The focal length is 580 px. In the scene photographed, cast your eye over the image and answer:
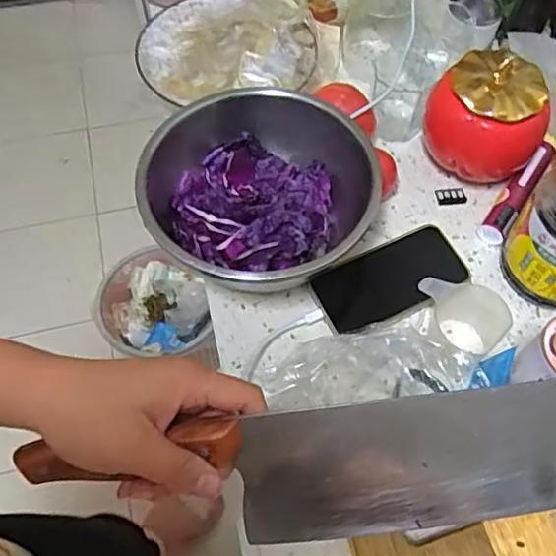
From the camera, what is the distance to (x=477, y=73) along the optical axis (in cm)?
55.6

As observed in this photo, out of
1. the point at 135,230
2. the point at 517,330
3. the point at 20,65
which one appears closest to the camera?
the point at 517,330

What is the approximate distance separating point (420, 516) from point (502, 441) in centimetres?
6.5

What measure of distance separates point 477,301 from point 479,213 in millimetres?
119

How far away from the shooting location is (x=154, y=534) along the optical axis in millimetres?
1117

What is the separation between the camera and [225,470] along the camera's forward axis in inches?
13.20

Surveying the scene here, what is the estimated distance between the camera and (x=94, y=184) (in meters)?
1.72

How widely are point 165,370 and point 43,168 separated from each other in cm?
154.5

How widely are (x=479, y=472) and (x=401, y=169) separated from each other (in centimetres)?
39.2

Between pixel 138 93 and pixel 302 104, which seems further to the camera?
pixel 138 93

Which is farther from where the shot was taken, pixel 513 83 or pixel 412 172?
pixel 412 172

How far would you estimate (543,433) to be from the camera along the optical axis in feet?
1.03

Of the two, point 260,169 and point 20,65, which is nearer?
point 260,169

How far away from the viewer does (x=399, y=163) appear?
0.64m

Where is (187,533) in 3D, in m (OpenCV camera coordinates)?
(-0.172, 0.495, 1.165)

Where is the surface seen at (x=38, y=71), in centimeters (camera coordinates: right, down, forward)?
(-69.9, -61.1, 175.8)

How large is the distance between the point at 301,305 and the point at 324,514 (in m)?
0.24

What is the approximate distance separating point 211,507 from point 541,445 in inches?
37.85

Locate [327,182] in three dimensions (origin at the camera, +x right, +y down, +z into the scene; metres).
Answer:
(0.052, -0.100, 0.598)

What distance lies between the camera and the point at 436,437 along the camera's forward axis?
0.32 metres

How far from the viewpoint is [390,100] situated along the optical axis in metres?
0.66

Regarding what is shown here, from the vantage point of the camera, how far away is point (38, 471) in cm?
33.8

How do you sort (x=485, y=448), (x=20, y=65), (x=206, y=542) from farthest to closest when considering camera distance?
(x=20, y=65) > (x=206, y=542) > (x=485, y=448)
